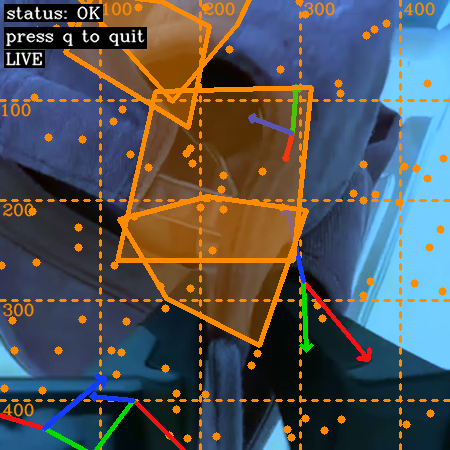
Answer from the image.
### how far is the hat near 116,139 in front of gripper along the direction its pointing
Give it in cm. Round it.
Approx. 4 cm

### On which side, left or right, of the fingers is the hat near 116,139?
Left

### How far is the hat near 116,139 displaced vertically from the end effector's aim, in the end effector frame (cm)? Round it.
Up by 3 cm

